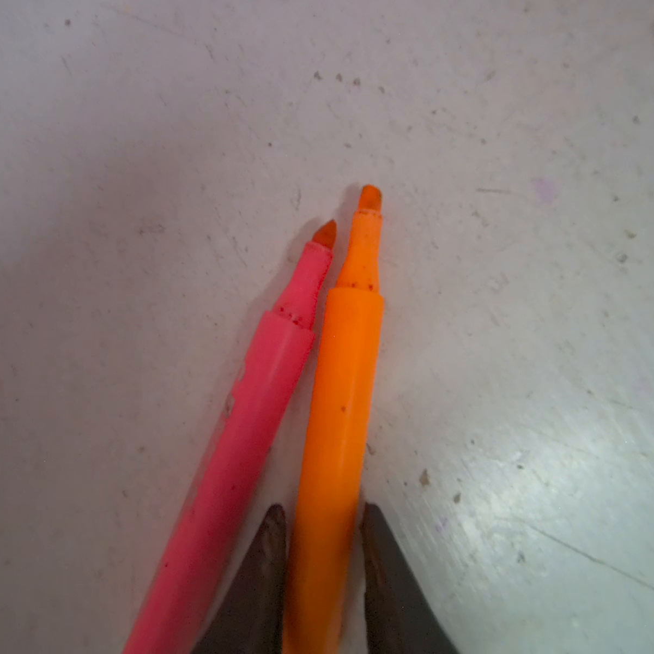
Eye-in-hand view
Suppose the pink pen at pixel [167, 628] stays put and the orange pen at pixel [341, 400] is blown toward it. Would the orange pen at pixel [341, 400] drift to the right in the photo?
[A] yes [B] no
[B]
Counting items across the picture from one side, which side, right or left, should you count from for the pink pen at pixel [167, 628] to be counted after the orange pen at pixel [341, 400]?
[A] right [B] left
[A]
